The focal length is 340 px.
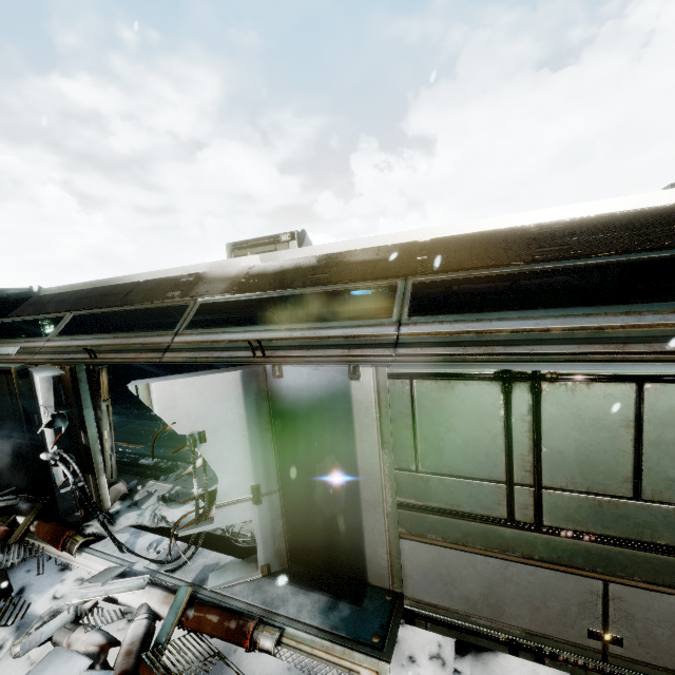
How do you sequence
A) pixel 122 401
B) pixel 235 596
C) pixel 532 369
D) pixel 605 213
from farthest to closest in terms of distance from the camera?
pixel 122 401 > pixel 605 213 > pixel 235 596 > pixel 532 369

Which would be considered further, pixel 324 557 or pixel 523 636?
pixel 324 557

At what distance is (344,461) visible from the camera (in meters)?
3.94

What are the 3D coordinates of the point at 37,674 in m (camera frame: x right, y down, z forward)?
(-3.14, 3.53, 3.54)

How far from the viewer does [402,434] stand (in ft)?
11.3

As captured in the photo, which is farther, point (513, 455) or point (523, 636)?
point (523, 636)

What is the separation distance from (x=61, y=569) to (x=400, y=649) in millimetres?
5013

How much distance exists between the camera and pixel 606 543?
9.41 ft

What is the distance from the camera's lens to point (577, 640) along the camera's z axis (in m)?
3.08

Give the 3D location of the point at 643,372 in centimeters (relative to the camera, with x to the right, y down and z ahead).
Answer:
(235, 27, 259)

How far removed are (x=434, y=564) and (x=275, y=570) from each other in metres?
2.09

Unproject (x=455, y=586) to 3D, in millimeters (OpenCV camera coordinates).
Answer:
(1209, 2565, 3471)

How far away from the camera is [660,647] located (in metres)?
2.83

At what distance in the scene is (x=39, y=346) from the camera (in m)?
6.79

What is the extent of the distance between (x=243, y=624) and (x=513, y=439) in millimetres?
3468

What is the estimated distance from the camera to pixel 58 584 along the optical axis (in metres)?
4.75

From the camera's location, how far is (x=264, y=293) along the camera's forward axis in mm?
5223

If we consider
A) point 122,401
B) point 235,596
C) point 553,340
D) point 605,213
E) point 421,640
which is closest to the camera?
point 553,340

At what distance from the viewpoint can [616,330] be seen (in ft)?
9.93

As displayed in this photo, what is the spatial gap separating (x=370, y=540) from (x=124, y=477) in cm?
602

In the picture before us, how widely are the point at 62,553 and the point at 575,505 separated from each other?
22.8 ft

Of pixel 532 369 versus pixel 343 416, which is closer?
pixel 532 369

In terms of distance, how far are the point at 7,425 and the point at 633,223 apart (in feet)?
36.8
